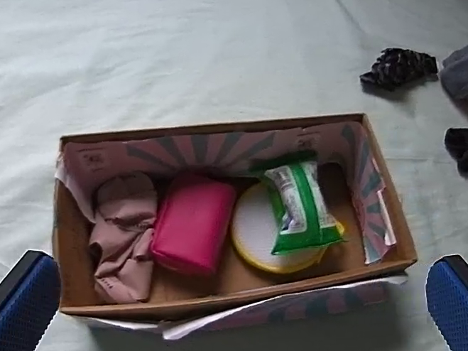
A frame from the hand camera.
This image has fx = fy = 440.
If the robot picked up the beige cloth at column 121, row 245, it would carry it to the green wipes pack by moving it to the right in the frame.
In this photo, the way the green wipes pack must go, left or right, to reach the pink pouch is left.
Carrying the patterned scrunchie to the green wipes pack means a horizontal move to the left in the frame.
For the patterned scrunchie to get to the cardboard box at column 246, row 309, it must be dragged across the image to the left.
